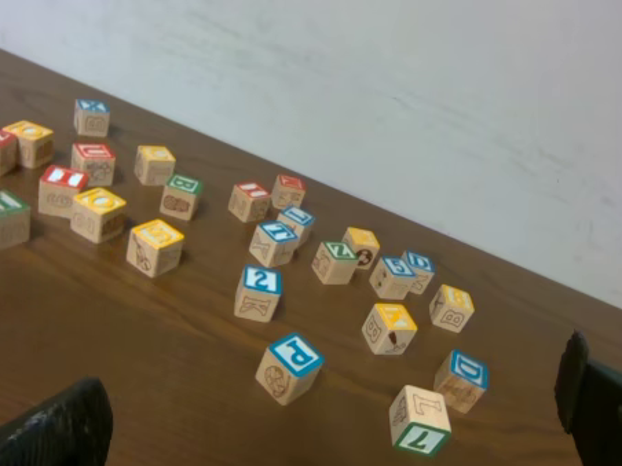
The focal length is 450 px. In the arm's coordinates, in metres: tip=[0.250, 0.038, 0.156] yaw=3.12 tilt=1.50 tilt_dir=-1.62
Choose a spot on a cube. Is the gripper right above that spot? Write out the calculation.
Cube: at (292, 362)
Going straight down, the gripper lands: below the image
Gap right in the image ≈ 0.024 m
Gap up in the image ≈ 0.150 m
Image right, in the arm's axes = (cos(yaw), sin(yaw)) = (cos(3.12), sin(3.12)) = (-1.000, 0.022)
Image up, in the arm's axes = (-sin(yaw), cos(yaw)) = (-0.022, -1.000)
Move = gap right × image right + gap up × image up = 0.024 × (-1.000, 0.022) + 0.150 × (-0.022, -1.000) = (-0.027, -0.149) m
Goal = tip + move = (0.250, 0.038) + (-0.027, -0.149) = (0.223, -0.111) m
Length of the move = √((-0.027)² + (-0.149)²) = 0.151 m
Lined up (within 0.02 m)? 0.151 ≥ 0.02, so no
